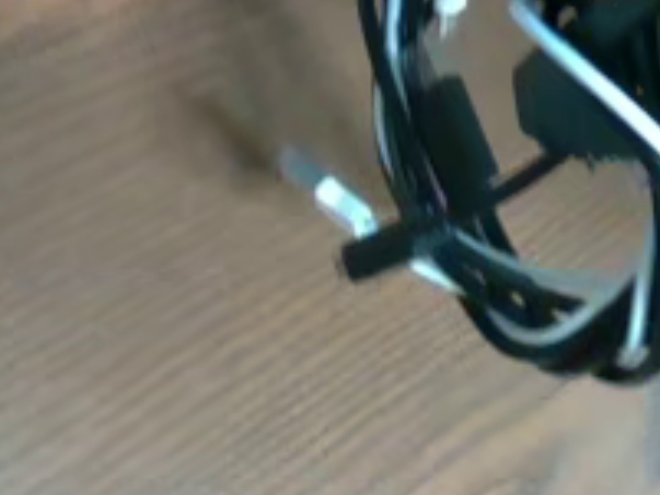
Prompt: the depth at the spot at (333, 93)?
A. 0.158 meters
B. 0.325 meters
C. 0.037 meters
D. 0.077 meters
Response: B

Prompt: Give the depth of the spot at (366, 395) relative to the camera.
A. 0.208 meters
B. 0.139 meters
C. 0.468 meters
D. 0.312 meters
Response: D

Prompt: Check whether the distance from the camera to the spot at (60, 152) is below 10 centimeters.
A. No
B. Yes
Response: A

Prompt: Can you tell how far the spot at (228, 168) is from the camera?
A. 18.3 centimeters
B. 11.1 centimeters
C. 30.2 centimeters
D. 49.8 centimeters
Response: C

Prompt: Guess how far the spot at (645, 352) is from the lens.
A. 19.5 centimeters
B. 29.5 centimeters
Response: A

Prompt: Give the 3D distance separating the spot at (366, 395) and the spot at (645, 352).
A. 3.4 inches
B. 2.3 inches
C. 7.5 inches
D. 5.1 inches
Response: D

